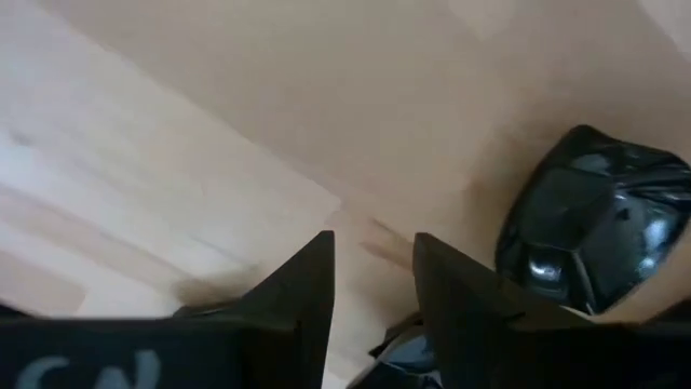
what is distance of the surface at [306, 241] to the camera 7 inches
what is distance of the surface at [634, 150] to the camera 5 inches
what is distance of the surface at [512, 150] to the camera 6 inches
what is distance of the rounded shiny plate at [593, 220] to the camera 6 inches
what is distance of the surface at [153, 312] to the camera 8 inches
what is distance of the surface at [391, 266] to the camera 7 inches
